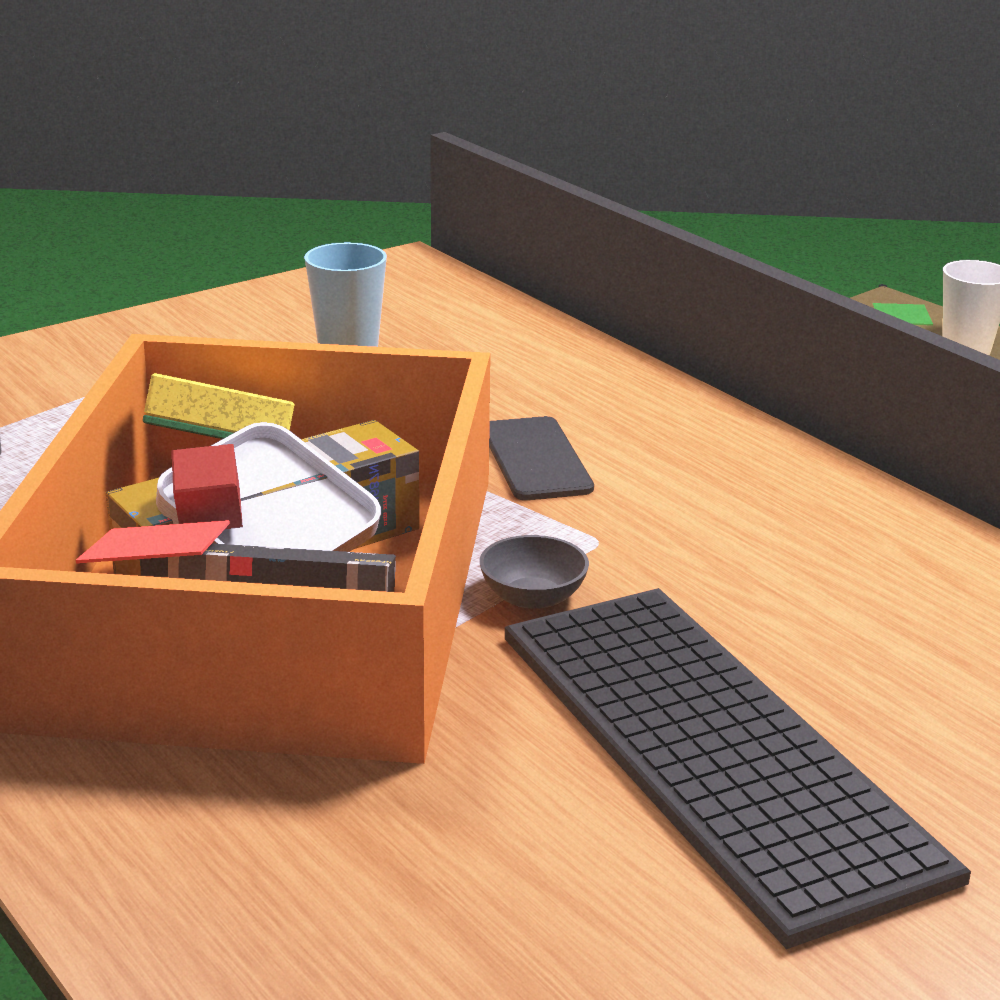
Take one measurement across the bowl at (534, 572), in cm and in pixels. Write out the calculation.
Real size ≈ 7.8 cm
Opposite edges: (482, 572), (586, 572)
Size in the image = 586 - 482 = 104 px
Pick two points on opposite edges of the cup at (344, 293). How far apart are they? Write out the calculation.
Real size ≈ 6.8 cm
Opposite edges: (310, 292), (382, 295)
Size in the image = sqrt((382 - 310)^2 + (295 - 292)^2) = 72 px
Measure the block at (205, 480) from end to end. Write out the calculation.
Real size ≈ 5.4 cm
Opposite edges: (202, 447), (209, 521)
Size in the image = sqrt((209 - 202)^2 + (521 - 447)^2) = 74 px
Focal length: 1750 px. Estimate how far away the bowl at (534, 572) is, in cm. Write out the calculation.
Depth = focal length * real size / size in the image = 1750 * 7.8 / 104 = 131.2 cm
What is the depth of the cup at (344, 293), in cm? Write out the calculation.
Depth = focal length * real size / size in the image = 1750 * 6.8 / 72 = 165.3 cm
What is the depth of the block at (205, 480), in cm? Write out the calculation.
Depth = focal length * real size / size in the image = 1750 * 5.4 / 74 = 127.7 cm
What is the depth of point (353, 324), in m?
1.657
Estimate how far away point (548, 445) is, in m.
1.536
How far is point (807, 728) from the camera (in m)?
1.155
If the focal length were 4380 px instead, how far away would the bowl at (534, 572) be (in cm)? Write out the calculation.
Depth = focal length * real size / size in the image = 4380 * 7.8 / 104 = 328.5 cm
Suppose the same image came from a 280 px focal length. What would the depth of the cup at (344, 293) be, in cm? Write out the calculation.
Depth = focal length * real size / size in the image = 280 * 6.8 / 72 = 26.4 cm
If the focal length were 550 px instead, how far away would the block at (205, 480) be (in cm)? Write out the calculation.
Depth = focal length * real size / size in the image = 550 * 5.4 / 74 = 40.1 cm
